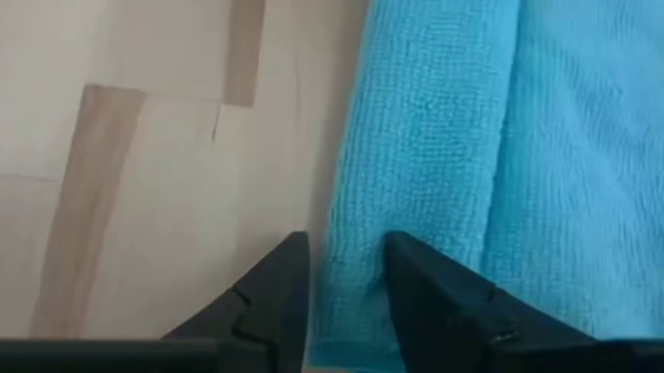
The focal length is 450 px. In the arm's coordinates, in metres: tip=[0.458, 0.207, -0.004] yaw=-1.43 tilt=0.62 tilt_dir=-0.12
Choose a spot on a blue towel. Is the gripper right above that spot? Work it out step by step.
Blue towel: at (538, 154)
Where the gripper would land: (349, 246)
Offset right in the picture ≈ 0.050 m
Offset up in the picture ≈ 0.024 m
Picture right, in the arm's axes = (cos(yaw), sin(yaw)) = (cos(-1.43), sin(-1.43)) = (0.140, -0.990)
Picture up, in the arm's axes = (-sin(yaw), cos(yaw)) = (0.990, 0.140)
Move = offset right · picture right + offset up · picture up = 0.050 · (0.140, -0.990) + 0.024 · (0.990, 0.140) = (0.031, -0.046) m
Target = tip + move = (0.458, 0.207) + (0.031, -0.046) = (0.489, 0.161) m
Distance to move = √(0.031² + (-0.046)²) = 0.055 m
Lined up (within 0.02 m)? 0.055 ≥ 0.02, so no
